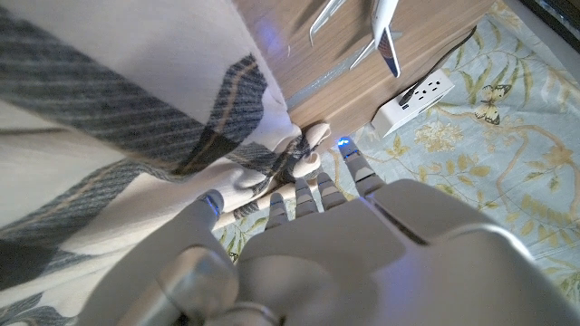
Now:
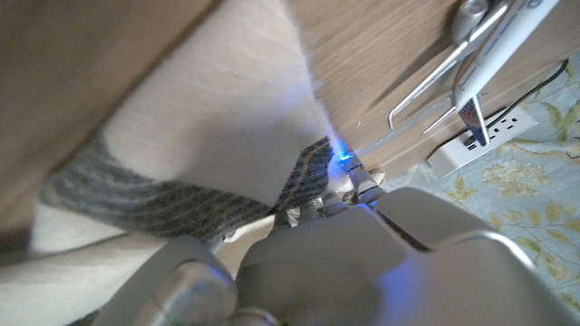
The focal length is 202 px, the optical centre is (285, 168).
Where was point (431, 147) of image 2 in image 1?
[373, 106]
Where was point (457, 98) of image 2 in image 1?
[374, 28]
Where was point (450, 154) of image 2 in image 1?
[389, 114]
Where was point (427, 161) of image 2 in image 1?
[371, 123]
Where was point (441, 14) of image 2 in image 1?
out of view
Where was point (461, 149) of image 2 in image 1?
[397, 109]
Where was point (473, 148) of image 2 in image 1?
[406, 107]
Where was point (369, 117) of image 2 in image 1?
[298, 42]
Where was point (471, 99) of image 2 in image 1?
[384, 29]
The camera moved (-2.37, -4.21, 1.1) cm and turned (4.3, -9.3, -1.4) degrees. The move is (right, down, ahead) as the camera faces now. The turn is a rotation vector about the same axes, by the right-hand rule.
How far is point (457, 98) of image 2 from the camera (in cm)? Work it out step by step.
In image 1: (374, 28)
Lens distortion: small, but non-square pixels can throw off triangulation
Estimated depth ~ 14.3 cm
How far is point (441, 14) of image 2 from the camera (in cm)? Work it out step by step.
In image 1: out of view, so can't triangulate
Estimated depth ~ 9.3 cm
